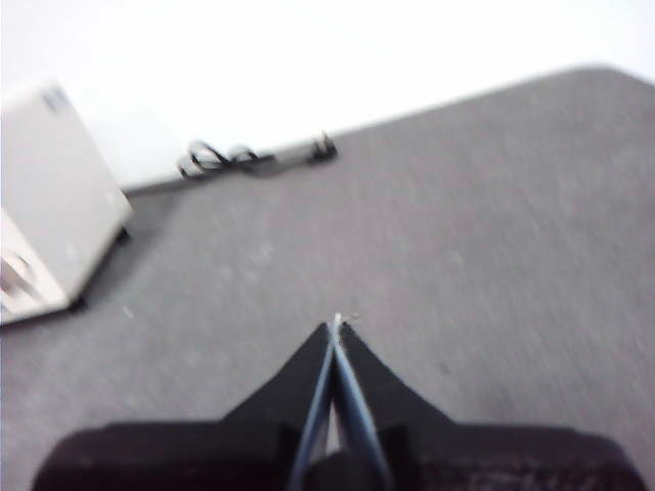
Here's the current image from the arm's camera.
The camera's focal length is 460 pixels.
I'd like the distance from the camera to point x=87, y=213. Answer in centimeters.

52.9 cm.

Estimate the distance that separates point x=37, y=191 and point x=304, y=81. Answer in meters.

0.412 m.

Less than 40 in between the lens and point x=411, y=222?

Yes.

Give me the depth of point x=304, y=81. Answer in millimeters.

719 mm.

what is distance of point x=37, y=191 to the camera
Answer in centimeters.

45.7 cm.

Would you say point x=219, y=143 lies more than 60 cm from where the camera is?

Yes.

